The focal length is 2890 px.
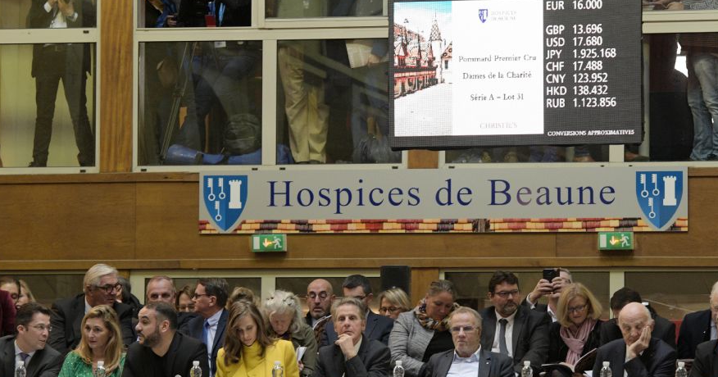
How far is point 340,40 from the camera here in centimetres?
2402

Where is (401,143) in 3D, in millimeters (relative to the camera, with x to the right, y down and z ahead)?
(280, -302, 19202)

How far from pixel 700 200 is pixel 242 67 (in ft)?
13.5

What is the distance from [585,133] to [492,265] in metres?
4.35

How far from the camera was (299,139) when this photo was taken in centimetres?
2402

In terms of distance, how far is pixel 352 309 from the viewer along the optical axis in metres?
17.1

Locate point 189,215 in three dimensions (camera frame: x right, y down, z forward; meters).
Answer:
(-1.39, 0.22, 23.70)

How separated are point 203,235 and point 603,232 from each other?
3.29m

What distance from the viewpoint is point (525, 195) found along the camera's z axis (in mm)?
23049

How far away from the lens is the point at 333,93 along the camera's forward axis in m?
24.1

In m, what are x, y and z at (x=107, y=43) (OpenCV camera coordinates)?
(-2.10, -1.22, 24.23)

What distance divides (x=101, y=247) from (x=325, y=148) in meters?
2.02

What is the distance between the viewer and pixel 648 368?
53.2 feet

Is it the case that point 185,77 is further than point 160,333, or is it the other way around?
point 185,77

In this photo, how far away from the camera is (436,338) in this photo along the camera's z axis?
18056 mm

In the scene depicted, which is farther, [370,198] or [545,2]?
[370,198]

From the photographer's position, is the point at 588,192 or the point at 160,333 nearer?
the point at 160,333

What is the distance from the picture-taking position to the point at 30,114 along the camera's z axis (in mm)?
24676

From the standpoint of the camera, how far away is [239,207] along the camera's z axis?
2356cm

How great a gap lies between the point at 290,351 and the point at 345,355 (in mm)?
336

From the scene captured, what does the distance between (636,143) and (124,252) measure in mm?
6523
